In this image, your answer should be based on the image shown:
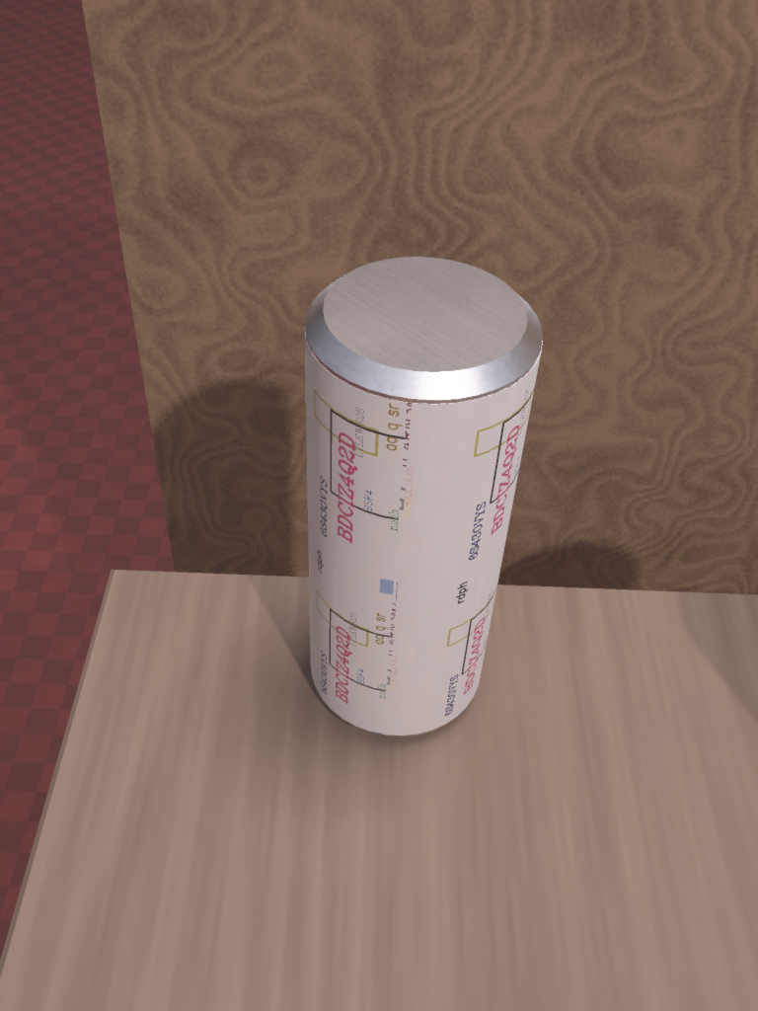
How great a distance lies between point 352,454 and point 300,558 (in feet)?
0.930

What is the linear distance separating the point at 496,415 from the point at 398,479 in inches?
1.02

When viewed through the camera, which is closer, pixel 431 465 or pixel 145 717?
pixel 431 465

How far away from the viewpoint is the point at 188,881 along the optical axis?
0.260m

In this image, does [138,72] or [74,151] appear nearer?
[138,72]

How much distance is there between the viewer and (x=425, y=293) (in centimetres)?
22.1

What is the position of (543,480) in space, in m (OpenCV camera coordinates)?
(0.076, -0.012, 0.455)

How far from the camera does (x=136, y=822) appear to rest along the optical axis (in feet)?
0.889

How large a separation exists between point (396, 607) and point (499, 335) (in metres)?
0.075

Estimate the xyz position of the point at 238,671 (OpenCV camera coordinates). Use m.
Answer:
(-0.044, 0.052, 0.308)

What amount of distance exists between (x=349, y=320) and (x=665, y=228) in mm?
199

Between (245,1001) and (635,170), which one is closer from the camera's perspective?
(245,1001)

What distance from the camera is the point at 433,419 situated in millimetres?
204

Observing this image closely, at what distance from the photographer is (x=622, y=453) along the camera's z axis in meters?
0.442

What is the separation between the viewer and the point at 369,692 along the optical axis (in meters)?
0.275

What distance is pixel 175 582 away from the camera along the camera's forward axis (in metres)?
0.333

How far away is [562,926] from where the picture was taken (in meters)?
0.255
